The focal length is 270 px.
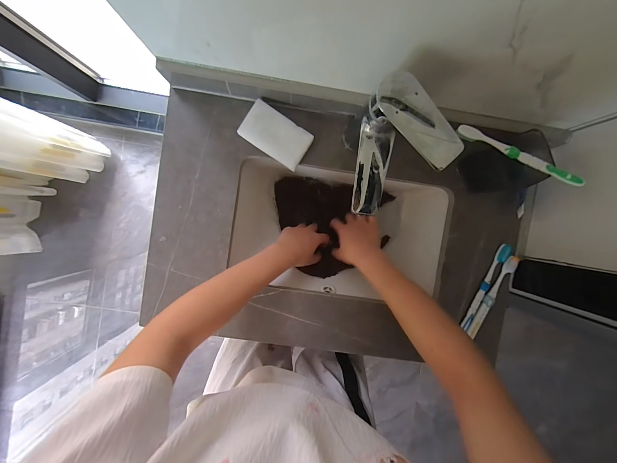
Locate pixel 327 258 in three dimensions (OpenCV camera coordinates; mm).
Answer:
(37, 52, 519)

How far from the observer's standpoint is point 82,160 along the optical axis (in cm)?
105.8

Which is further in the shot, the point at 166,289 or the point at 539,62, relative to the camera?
the point at 166,289

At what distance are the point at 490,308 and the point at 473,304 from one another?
0.03m

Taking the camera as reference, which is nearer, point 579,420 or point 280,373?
point 280,373

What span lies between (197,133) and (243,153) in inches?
2.93

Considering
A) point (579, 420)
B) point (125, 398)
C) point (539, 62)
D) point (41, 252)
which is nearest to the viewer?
point (125, 398)

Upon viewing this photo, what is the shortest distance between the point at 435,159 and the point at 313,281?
12.05 inches

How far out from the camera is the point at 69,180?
3.614 ft

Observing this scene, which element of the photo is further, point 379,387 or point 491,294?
point 379,387

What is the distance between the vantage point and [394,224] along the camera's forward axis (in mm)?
552

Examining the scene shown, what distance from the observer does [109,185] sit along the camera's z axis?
119.7cm

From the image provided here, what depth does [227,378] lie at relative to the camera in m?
0.49

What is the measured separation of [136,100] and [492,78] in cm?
122.9

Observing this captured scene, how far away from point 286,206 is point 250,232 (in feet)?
0.28

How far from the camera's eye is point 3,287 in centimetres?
117.4

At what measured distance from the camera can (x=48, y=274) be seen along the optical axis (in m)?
1.25

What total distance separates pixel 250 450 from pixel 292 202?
397 mm

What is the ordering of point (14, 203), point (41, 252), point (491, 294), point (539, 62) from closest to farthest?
point (539, 62)
point (491, 294)
point (14, 203)
point (41, 252)

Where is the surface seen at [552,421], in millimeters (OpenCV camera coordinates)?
(1195, 930, 1323)

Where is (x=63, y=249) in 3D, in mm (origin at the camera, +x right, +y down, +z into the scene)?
(-1124, 82, 1238)

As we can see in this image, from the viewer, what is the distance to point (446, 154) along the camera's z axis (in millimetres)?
264

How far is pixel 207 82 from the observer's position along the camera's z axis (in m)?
0.40
